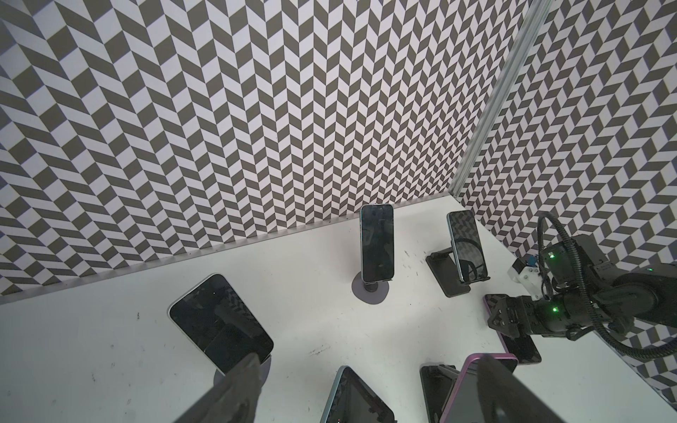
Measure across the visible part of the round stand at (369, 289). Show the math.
Real size ~ 8.0 cm
Edge pixels: (352, 283), (386, 295)
Size in the image = sqrt((386 - 352)**2 + (295 - 283)**2) = 36 px
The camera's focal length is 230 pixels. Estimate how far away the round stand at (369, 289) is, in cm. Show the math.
Distance from the camera = focal length * real size / size in the image = 230 * 8.0 / 36 = 51.1 cm
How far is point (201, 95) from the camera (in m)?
0.380
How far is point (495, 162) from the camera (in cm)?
75.7
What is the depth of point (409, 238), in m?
0.667
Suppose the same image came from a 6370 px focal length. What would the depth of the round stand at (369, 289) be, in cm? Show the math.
Distance from the camera = focal length * real size / size in the image = 6370 * 8.0 / 36 = 1415.6 cm
